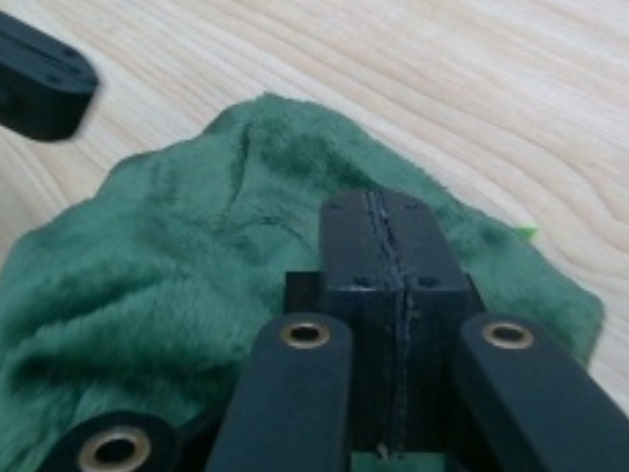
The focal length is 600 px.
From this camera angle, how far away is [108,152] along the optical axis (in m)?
0.285

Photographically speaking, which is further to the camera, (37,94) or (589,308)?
(37,94)

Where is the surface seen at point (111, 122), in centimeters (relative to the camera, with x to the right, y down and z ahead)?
(-10.2, -5.8, 29.9)

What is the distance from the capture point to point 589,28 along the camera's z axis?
0.264m

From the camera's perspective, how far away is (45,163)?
0.959 ft

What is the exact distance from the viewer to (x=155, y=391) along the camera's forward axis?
0.112 metres

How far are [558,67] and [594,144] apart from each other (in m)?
0.047

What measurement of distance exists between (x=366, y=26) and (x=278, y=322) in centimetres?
25.6

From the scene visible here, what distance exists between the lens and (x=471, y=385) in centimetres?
6.8

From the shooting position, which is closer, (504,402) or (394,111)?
(504,402)

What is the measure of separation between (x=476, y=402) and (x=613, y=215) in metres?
0.167

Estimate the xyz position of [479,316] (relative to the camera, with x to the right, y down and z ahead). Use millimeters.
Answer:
(21, 10, 76)

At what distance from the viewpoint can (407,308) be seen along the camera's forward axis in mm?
83

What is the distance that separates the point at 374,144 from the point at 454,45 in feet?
0.383

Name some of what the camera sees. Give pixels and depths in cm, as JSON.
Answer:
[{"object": "green cloth", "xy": [179, 284], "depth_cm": 12.5}]

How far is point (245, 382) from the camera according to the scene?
6.3cm

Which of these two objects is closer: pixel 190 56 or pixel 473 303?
pixel 473 303

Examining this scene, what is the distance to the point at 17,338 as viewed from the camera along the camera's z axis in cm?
11.2
